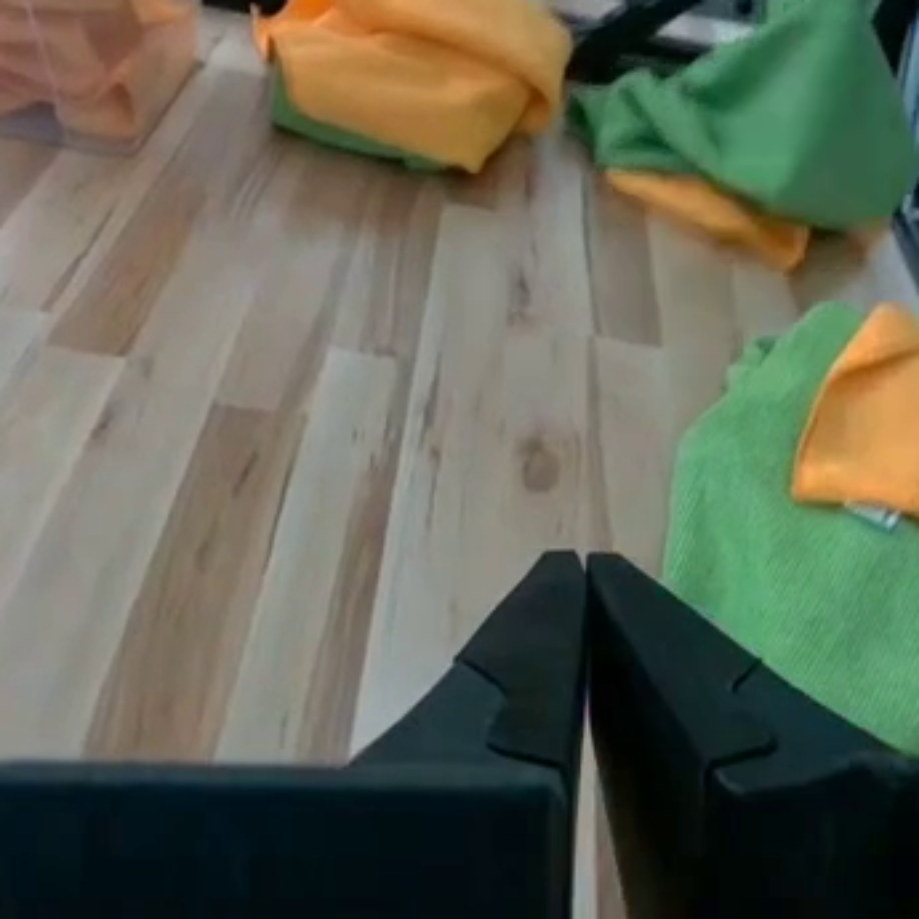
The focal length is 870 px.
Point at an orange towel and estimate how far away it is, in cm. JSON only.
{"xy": [419, 49], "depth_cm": 52.9}
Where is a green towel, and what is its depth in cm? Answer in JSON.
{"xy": [869, 603], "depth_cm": 33.6}
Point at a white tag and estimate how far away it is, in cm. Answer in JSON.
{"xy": [875, 515], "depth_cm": 35.4}
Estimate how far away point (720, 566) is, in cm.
36.1
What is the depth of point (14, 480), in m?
0.35
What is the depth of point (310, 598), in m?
0.34
